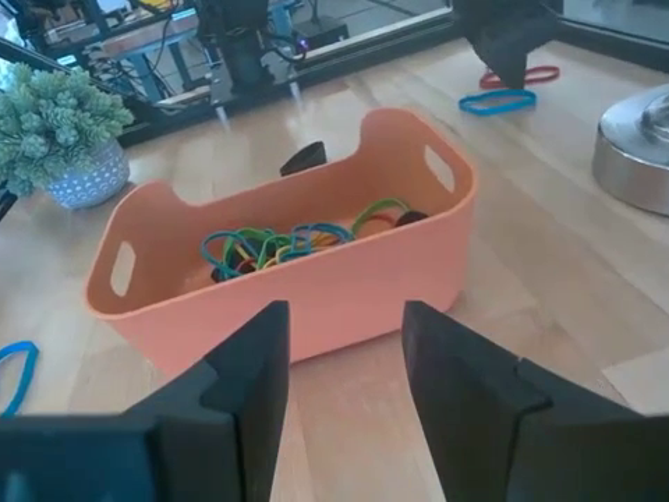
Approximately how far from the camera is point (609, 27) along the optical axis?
516 mm

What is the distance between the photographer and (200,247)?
12.91 inches

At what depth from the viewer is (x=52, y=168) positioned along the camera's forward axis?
433 mm

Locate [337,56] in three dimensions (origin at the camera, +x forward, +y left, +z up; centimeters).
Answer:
(67.2, -0.4, 28.9)

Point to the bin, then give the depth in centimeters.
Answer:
[339,296], 22.4 centimeters

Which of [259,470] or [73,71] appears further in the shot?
[73,71]

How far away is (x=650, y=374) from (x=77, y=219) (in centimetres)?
51.8

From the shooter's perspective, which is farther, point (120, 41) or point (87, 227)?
point (120, 41)

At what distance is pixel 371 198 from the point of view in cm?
34.6

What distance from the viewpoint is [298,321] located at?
231mm

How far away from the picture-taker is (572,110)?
0.425 metres

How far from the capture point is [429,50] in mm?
674

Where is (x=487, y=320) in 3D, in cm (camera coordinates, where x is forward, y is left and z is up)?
(25.5, -8.4, -3.8)

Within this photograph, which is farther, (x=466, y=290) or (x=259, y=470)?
(x=466, y=290)

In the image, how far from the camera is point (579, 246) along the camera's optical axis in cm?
28.5

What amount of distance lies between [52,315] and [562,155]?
1.410 ft

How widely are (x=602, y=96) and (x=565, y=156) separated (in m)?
0.115

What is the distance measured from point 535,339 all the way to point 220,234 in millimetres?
211
